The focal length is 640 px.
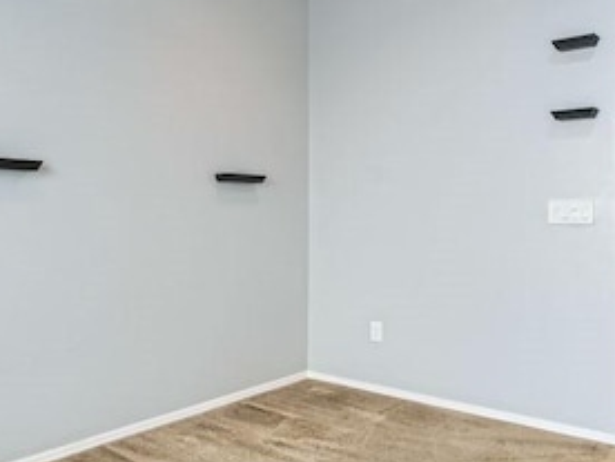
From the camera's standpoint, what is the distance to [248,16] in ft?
12.2

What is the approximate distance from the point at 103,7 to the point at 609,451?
10.2 ft

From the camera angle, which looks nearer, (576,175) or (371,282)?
(576,175)

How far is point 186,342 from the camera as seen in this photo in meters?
3.38

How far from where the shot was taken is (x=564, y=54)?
10.8 feet

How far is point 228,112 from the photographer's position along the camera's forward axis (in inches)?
142

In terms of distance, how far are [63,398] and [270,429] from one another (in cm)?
104

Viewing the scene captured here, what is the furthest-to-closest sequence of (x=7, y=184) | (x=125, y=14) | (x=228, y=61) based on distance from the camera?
(x=228, y=61)
(x=125, y=14)
(x=7, y=184)

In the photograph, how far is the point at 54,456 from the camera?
2725mm

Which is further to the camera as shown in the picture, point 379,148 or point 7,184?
point 379,148

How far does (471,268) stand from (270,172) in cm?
129

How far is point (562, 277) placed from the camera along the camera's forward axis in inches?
131

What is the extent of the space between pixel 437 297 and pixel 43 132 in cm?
231

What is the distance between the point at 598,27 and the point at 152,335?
104 inches

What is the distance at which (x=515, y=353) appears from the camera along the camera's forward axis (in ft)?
11.4

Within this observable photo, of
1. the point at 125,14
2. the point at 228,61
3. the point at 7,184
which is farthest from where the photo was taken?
the point at 228,61

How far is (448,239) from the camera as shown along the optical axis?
369 centimetres

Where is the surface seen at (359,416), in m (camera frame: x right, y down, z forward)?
(0.26, 0.98, 3.50)

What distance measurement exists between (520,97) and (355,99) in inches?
39.4

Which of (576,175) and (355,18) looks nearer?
(576,175)

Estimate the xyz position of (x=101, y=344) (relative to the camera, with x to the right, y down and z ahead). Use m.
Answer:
(-0.98, 0.53, 2.93)

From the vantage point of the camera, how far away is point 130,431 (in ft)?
10.0

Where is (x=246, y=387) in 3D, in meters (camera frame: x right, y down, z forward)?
(-0.38, 0.91, 3.77)
